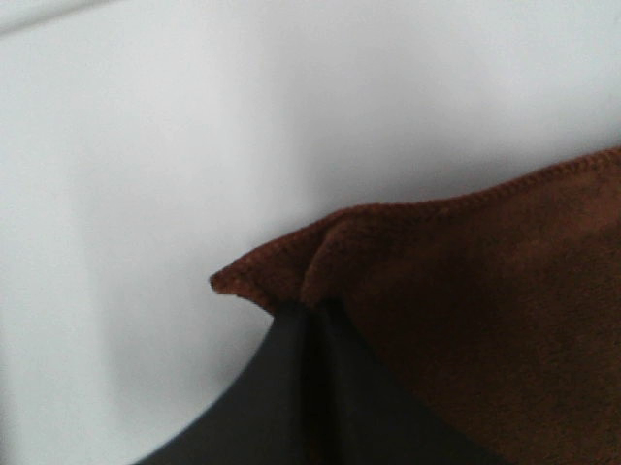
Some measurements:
What's the range from the camera to the spot at (574,428)?
0.137 metres.
How far is the spot at (550,379) located from the spot at (547,137)?
0.077 metres.
Please report the distance between the lens and the spot at (78,189).
0.171 metres.
closest to cam between the spot at (550,379) and the spot at (379,197)?
The spot at (550,379).
Say the depth of the spot at (547,137).
0.162 metres.
So how far away from us is the spot at (375,30) in this picture?
0.171 metres.
